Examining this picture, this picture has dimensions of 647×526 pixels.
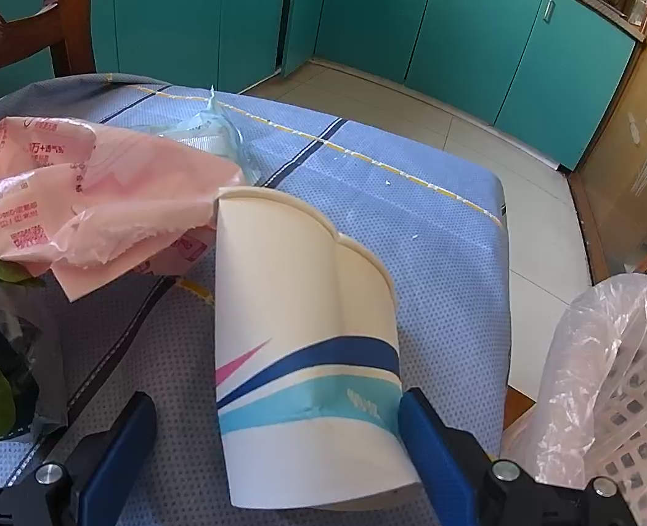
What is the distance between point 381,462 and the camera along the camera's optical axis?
3.35 inches

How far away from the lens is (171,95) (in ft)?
0.951

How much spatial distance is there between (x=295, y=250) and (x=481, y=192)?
0.654ft

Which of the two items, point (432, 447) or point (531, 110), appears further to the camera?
point (531, 110)

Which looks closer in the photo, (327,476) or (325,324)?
(327,476)

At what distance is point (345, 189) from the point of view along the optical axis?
0.740 feet

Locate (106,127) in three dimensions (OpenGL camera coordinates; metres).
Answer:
(-0.073, 0.049, -0.110)

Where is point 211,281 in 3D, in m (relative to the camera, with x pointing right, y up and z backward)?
(-0.049, -0.008, -0.161)

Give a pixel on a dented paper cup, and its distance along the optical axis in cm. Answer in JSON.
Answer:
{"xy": [304, 353], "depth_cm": 9.1}

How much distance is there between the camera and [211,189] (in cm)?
12.2

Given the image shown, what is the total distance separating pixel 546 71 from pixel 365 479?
166.0 cm

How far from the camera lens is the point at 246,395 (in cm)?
8.9

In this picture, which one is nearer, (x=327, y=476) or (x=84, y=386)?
(x=327, y=476)

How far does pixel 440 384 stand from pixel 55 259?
14.6 centimetres

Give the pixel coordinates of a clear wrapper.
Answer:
(212, 131)

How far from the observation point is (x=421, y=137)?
128.5 centimetres

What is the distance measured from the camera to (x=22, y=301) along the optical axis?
85 millimetres

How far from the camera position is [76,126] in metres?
0.109

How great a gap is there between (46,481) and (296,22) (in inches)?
60.27
